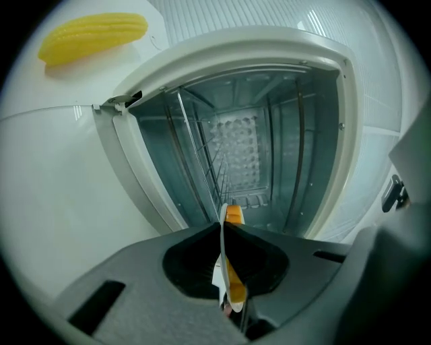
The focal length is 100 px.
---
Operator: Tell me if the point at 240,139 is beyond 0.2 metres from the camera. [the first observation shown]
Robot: Yes
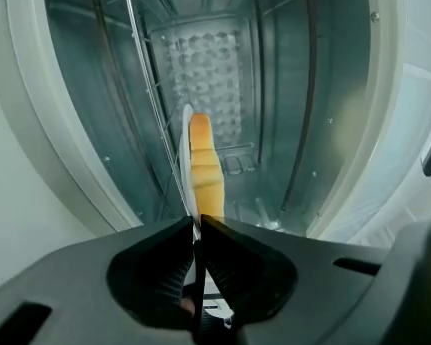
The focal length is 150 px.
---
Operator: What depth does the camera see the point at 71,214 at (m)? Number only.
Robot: 0.101
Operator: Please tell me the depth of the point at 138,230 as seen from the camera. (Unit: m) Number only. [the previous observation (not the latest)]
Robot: 0.103
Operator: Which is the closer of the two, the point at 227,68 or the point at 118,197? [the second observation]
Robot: point at 118,197
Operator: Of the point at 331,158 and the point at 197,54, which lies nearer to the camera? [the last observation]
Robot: point at 331,158
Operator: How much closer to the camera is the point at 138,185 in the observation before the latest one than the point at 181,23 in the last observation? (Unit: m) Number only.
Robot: 0.072
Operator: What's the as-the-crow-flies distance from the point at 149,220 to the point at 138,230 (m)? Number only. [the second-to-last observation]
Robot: 0.022
